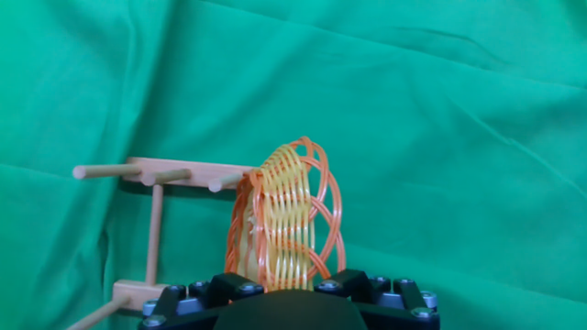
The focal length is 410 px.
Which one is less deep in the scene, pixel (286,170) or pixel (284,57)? Pixel (286,170).
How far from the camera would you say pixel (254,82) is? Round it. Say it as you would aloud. Thirty-seven centimetres.
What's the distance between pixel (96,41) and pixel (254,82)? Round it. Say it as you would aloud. Fourteen centimetres.
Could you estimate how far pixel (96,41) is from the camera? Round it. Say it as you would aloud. Thirty-six centimetres.
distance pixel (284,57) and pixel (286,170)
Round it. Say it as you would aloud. Twenty centimetres.
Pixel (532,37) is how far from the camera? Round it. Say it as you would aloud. Thirty-seven centimetres.
